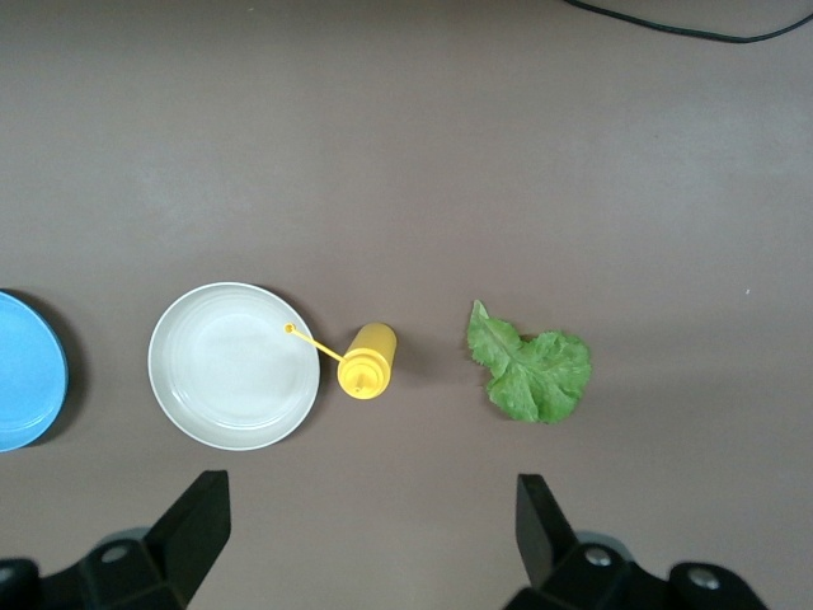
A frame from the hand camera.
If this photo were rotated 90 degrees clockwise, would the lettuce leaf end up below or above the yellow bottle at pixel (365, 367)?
below
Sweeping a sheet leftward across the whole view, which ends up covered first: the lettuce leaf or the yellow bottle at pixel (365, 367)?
the lettuce leaf
